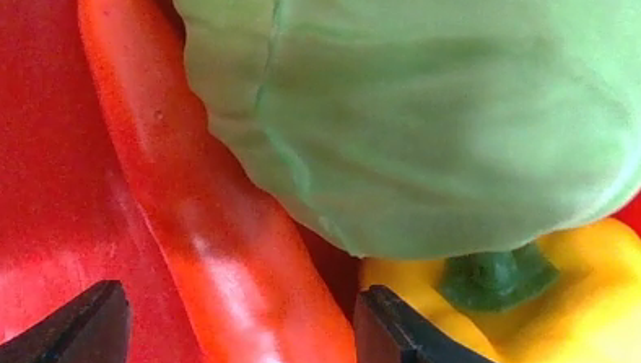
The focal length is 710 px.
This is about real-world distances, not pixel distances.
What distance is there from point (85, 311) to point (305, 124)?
4.9 centimetres

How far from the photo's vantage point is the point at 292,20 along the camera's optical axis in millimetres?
97

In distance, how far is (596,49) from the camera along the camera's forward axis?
0.099 m

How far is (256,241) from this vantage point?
151 millimetres

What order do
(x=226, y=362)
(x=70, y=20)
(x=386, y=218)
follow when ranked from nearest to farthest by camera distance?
(x=386, y=218), (x=70, y=20), (x=226, y=362)

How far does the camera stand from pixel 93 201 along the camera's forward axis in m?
0.156

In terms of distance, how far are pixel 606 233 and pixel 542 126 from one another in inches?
3.17

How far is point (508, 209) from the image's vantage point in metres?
0.112

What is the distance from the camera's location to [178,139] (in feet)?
0.455

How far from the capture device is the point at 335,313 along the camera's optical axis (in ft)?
0.557

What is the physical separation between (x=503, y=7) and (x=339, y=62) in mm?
22

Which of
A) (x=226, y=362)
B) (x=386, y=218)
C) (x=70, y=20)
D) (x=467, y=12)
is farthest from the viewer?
(x=226, y=362)

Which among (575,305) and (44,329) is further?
(575,305)

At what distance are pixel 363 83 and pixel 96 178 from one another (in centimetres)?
8.0

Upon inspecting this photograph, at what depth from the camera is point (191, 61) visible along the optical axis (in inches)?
4.62

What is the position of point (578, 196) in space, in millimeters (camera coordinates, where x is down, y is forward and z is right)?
(2, 114, 40)

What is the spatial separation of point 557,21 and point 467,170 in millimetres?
24

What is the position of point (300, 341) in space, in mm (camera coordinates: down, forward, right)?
(37, 161, -5)

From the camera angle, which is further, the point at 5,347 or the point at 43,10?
the point at 43,10

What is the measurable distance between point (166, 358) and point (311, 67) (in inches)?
4.40

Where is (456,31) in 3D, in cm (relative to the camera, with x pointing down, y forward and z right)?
(-1.9, 9.4, 1.7)

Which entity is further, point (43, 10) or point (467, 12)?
point (43, 10)

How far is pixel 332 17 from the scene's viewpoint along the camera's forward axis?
9.5 cm
